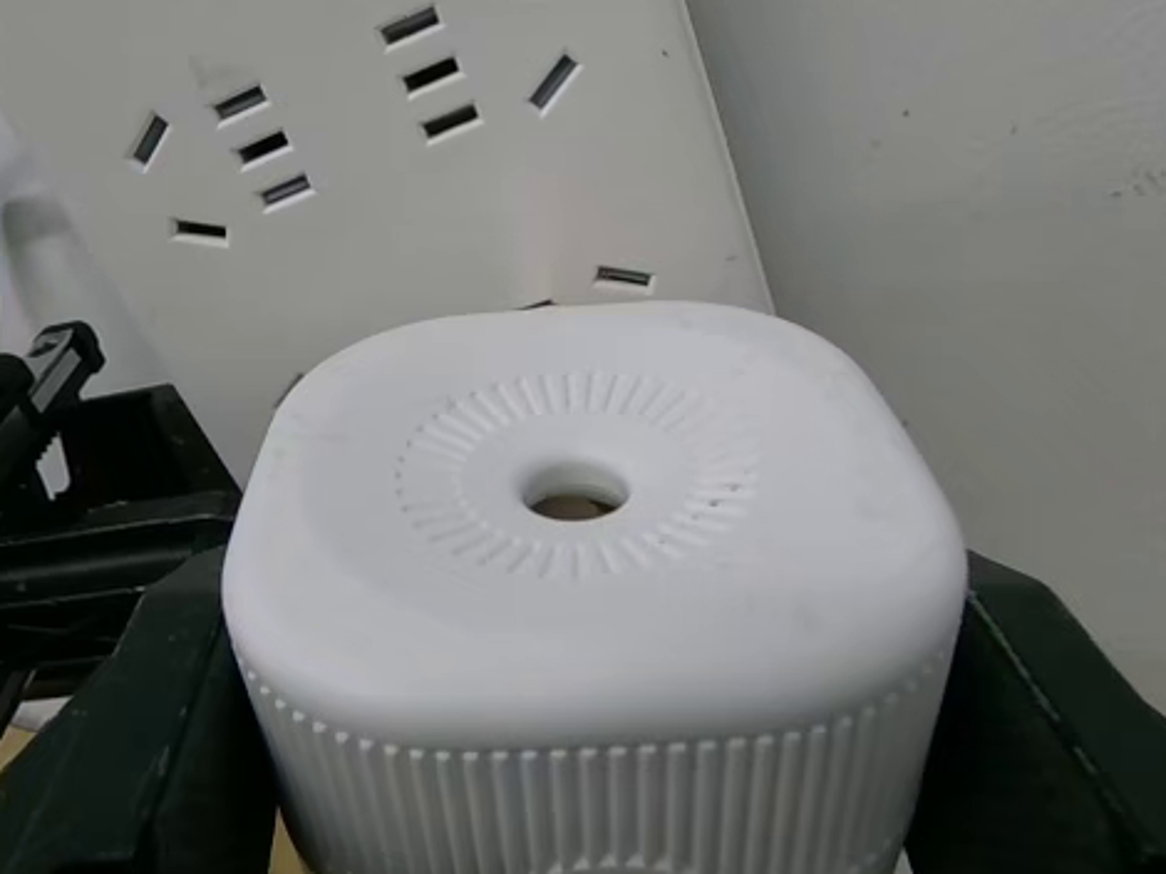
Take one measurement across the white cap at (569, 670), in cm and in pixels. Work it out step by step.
True size: about 4.8 cm
Edges: (251, 687), (947, 651)
Size in the image = sqrt((947 - 251)^2 + (687 - 651)^2) = 697 px
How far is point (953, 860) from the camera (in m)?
0.075
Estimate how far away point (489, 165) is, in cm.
11.4
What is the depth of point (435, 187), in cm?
11.6
